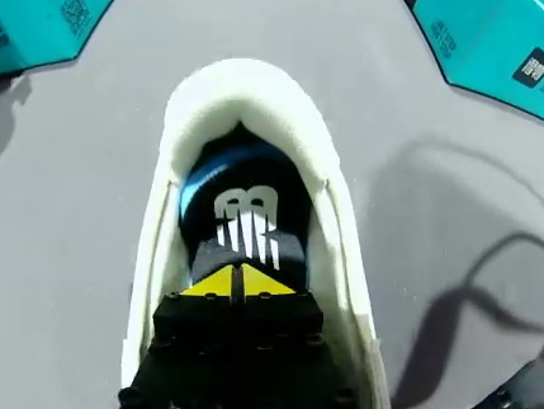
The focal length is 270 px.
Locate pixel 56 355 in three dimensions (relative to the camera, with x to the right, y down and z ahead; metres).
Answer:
(-0.156, 0.125, 0.132)

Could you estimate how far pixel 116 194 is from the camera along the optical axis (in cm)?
17.0

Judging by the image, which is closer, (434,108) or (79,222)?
(79,222)

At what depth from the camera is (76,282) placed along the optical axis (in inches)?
5.94

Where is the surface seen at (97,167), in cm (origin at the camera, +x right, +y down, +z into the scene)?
(-13.4, -2.6, 17.4)

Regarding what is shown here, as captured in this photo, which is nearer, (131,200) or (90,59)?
(131,200)

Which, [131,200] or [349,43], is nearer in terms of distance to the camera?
[131,200]

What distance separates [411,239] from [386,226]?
2.4 cm

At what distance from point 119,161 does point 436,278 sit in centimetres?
25.5

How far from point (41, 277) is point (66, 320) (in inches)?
1.61

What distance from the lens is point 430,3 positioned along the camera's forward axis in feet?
0.670

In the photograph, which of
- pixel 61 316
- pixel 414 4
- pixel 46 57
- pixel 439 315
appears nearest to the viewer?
pixel 61 316

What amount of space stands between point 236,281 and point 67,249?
0.148m

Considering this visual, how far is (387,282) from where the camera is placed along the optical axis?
0.169 meters

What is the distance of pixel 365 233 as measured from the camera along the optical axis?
0.580 ft

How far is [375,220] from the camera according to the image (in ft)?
0.588

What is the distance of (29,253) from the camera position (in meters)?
0.150

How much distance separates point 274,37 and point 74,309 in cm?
28.6

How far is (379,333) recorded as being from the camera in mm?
159

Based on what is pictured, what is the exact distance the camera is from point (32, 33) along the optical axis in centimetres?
14.8

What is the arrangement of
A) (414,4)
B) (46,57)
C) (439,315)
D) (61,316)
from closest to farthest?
1. (61,316)
2. (439,315)
3. (46,57)
4. (414,4)

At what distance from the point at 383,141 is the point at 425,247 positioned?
8.7 centimetres

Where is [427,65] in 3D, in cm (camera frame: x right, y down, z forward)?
(17.3, -13.9, 22.5)
